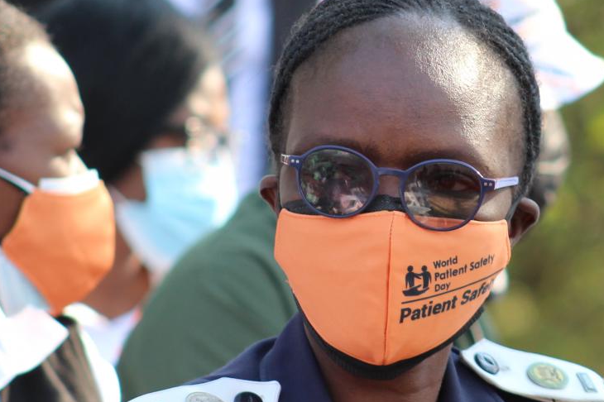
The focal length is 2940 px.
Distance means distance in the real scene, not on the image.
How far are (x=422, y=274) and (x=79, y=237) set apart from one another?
1.82 metres

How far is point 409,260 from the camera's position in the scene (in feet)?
11.3

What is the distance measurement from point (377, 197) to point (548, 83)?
66.8 inches

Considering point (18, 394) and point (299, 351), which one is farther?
point (18, 394)

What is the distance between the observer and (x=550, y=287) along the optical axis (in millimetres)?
15915

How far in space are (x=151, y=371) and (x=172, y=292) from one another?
161mm

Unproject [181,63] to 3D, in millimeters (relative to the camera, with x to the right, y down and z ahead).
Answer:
(-279, -319, 6820)

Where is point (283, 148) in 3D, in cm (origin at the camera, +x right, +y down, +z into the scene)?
(-2, -7, 368)

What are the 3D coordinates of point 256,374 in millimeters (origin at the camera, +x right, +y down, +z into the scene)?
(-56, 217, 3684)

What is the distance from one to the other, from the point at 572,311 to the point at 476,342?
36.6ft

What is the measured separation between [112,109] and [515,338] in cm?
895

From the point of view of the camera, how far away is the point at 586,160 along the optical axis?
14746mm

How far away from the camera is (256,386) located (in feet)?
11.7

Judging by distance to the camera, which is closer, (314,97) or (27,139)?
(314,97)

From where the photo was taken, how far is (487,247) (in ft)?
11.7

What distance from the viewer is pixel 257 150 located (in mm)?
8403

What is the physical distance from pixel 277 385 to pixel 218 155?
11.1 feet

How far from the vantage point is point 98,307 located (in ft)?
23.4

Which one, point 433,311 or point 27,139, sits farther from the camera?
point 27,139

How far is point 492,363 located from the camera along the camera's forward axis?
13.0ft

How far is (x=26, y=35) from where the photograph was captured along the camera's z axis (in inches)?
202
